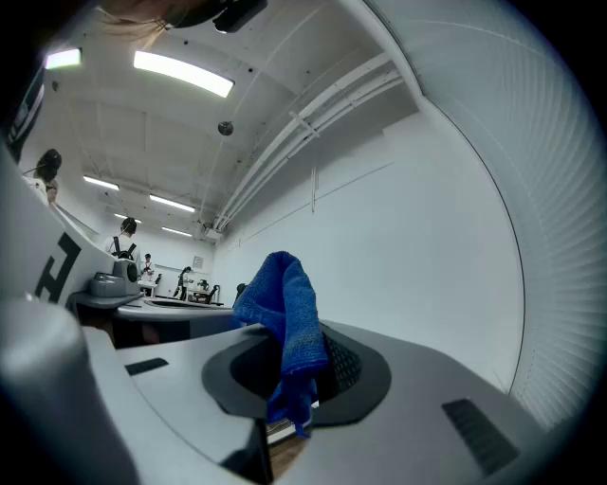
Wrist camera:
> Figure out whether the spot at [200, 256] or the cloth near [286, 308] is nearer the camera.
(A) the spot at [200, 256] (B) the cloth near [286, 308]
B
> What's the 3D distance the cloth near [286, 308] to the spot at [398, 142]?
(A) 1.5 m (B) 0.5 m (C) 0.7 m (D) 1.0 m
A
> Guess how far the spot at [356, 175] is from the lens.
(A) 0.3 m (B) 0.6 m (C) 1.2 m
C
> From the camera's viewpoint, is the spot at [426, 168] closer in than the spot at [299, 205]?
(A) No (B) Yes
B
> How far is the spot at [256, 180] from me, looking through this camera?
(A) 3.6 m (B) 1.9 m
B
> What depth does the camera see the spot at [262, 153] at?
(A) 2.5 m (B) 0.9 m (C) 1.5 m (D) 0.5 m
C
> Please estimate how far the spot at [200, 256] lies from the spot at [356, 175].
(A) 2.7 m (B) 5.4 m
B
